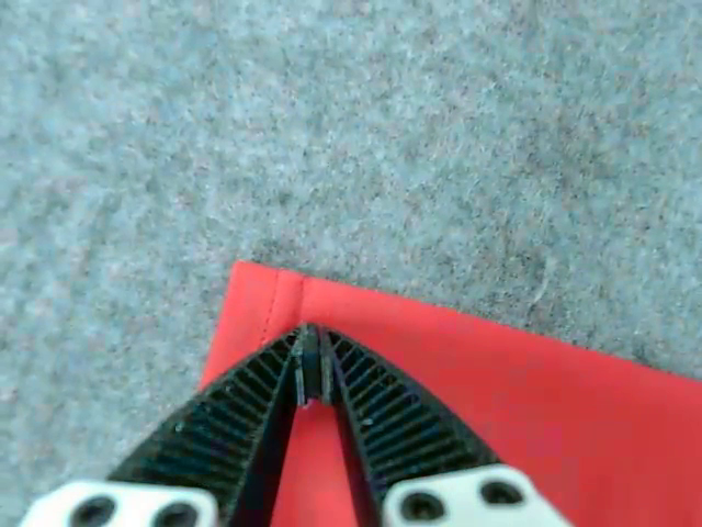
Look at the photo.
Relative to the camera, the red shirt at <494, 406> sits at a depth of 13.4 centimeters.
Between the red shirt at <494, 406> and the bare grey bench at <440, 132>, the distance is 7.6 centimeters.
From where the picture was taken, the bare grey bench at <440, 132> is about 13.8 centimeters away.
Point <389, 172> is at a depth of 13.6 centimeters.
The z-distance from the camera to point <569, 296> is 14.4 centimeters.
